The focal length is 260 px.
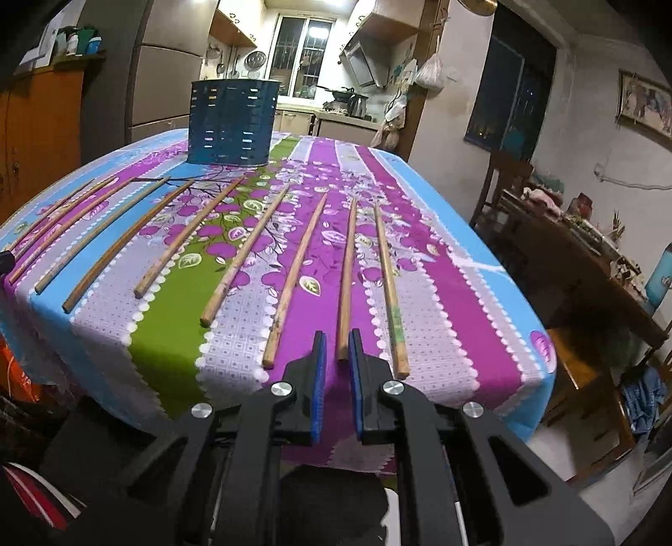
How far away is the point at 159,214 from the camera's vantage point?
206mm

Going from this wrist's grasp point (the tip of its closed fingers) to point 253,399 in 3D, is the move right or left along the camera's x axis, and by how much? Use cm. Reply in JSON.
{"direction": "left", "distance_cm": 2.7}

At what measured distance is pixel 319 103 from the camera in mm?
2981

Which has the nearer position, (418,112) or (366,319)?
(366,319)

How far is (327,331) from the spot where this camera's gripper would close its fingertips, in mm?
19

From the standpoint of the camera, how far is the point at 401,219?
11.91 inches

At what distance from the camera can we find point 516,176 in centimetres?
150.3

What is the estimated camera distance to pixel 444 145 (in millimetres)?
1427

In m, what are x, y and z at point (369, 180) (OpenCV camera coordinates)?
(0.054, -0.165, 0.413)

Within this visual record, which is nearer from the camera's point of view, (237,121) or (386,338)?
(386,338)

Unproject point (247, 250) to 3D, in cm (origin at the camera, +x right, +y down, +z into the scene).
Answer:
(-6.8, -2.1, 18.5)

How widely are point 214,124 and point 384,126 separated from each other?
1440 millimetres

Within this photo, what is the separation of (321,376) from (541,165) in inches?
95.25

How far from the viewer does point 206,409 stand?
0.07 m

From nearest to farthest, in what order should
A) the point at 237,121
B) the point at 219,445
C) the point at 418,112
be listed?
the point at 219,445 < the point at 237,121 < the point at 418,112

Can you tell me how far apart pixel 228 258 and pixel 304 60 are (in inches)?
151.06

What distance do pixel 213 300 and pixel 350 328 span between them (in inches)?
3.25

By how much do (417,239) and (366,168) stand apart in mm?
289

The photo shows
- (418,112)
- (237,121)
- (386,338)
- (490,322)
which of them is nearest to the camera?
(386,338)

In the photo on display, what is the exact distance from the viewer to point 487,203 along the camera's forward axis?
1.65 m

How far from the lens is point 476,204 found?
68.46 inches

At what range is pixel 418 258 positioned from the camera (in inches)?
9.23

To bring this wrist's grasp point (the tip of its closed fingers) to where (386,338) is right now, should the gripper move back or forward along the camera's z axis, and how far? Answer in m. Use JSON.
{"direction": "forward", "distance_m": 0.021}

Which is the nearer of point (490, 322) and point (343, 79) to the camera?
point (490, 322)

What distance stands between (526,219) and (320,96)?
3.28 m

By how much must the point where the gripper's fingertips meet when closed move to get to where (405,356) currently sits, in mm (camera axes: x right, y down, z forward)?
(36, 7, 6)

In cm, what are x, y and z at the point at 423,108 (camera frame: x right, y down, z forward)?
(51.9, -102.9, 126.0)
